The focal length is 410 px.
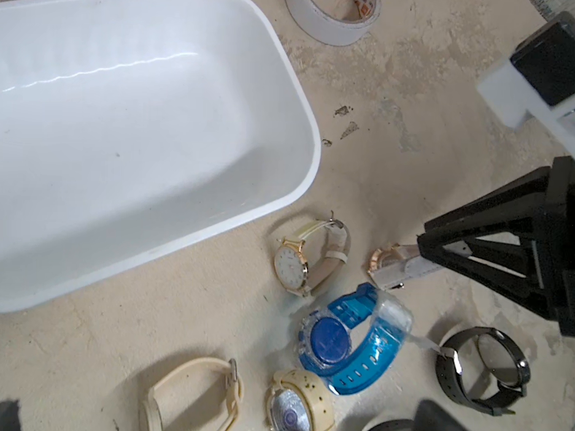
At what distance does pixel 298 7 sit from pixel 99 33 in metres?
0.19

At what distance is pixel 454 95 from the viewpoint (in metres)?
0.44

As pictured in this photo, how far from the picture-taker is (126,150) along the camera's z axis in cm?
27.8

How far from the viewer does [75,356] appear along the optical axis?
0.24 metres

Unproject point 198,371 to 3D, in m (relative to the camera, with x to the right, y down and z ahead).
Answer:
(-0.059, 0.094, 0.267)

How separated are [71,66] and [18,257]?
13.0cm

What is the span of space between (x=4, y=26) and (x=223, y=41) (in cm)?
15.4

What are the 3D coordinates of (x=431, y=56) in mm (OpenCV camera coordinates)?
(144, -155, 446)

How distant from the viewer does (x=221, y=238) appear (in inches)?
11.62

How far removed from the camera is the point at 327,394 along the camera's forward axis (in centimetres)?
24.9

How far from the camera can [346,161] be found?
36.2 cm

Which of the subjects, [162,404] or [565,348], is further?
[565,348]

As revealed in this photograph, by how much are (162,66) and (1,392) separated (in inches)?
9.10

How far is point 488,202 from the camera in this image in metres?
0.29

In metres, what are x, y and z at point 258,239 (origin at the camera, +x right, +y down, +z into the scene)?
(-0.024, 0.016, 0.308)

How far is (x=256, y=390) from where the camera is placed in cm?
28.1

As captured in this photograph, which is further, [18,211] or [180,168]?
[180,168]

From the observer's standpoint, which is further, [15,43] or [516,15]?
[516,15]

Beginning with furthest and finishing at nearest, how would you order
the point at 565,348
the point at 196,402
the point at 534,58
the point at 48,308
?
the point at 565,348, the point at 196,402, the point at 48,308, the point at 534,58

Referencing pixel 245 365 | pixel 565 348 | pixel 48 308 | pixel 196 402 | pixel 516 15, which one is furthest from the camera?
pixel 516 15

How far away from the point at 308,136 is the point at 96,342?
18.4 centimetres

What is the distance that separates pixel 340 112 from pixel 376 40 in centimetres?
9.8

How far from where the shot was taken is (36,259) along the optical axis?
0.24 metres
